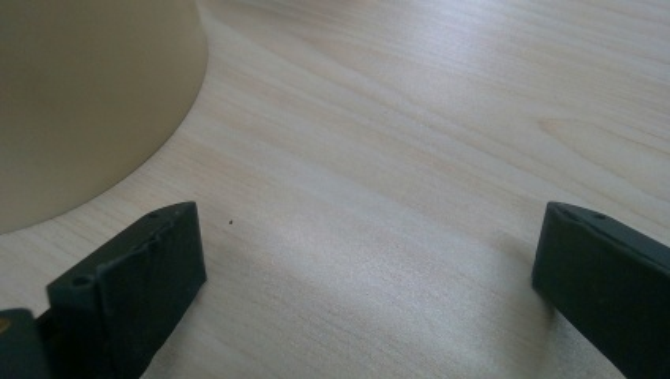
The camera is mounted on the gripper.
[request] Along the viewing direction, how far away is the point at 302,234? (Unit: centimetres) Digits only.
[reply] 10.4
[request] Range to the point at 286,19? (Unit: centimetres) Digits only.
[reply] 14.7
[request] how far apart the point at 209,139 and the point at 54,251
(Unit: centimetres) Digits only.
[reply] 5.7
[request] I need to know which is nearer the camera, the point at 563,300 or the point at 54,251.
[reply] point at 563,300
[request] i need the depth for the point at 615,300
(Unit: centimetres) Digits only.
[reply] 6.3
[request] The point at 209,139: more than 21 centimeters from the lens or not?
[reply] no
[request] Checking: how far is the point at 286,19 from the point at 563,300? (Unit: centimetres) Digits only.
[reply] 14.0
